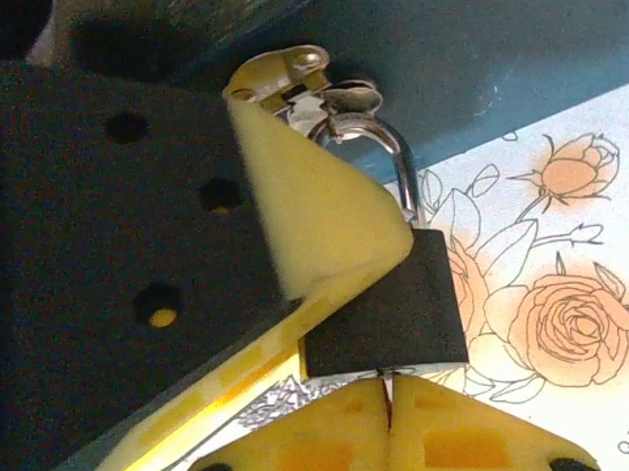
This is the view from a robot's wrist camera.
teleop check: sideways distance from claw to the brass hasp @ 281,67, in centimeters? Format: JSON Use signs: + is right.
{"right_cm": -2.0}

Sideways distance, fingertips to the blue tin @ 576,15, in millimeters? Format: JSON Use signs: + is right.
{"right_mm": 38}

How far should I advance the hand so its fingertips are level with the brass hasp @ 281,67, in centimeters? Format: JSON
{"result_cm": 2.9}

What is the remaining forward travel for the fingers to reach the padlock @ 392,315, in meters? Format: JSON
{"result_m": 0.008}

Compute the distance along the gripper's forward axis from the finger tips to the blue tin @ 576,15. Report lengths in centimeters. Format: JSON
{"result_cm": 4.0}

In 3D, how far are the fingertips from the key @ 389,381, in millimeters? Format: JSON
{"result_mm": 8}

